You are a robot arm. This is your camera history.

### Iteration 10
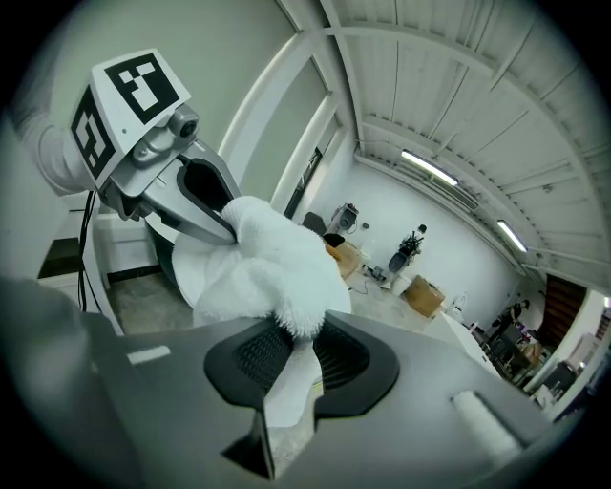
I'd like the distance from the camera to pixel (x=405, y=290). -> 3.10 m
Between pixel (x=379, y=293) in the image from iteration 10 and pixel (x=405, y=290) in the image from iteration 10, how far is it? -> 1.27 m
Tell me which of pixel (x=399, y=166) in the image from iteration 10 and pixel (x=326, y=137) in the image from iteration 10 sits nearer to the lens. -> pixel (x=326, y=137) in the image from iteration 10

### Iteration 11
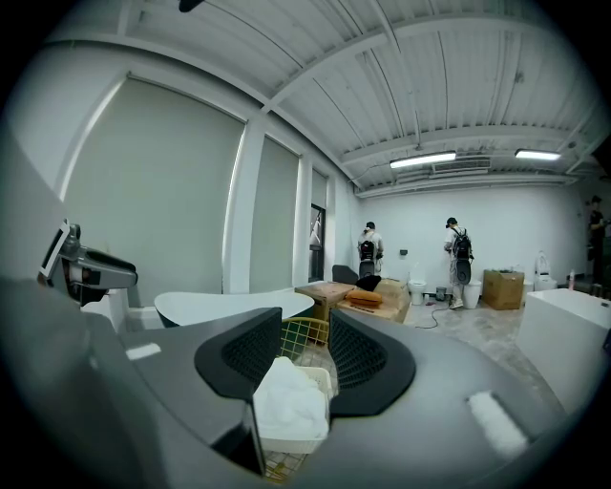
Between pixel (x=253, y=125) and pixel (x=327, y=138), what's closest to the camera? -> pixel (x=253, y=125)
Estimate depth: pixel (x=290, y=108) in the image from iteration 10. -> 1.26 m
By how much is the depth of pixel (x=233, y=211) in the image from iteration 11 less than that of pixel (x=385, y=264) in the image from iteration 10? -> 2.15 m
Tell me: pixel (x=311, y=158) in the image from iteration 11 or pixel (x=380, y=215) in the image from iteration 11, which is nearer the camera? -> pixel (x=311, y=158) in the image from iteration 11
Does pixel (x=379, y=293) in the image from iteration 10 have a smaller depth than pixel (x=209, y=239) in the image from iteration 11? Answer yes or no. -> no
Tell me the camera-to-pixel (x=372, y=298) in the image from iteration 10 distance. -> 2.22 m
